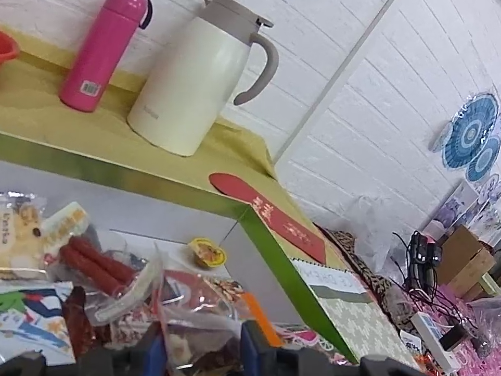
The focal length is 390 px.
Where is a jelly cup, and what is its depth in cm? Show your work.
Location: (208, 251)
Opposite edges: (189, 242), (222, 265)
Size in the image = √((222 − 189)² + (265 − 242)²) = 40 px
Physical size ≈ 4.0 cm
Depth = focal length × physical size / size in the image = 390 × 4.0 / 40 = 39.0 cm
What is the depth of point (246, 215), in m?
0.41
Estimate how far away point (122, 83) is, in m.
0.60
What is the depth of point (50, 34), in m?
0.51
